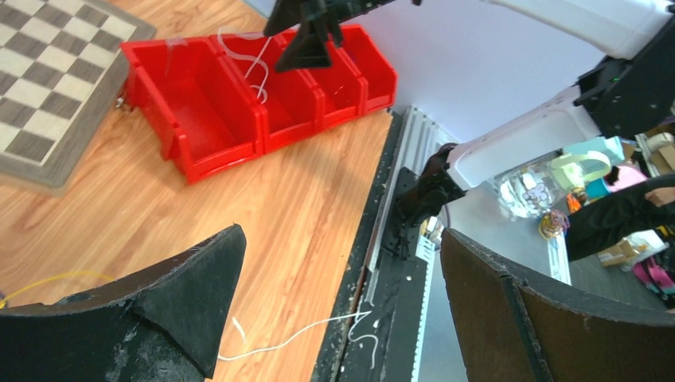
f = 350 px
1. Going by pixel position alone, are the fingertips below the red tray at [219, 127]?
Yes.
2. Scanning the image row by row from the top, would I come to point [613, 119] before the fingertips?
Yes.
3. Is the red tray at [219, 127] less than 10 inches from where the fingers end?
No.
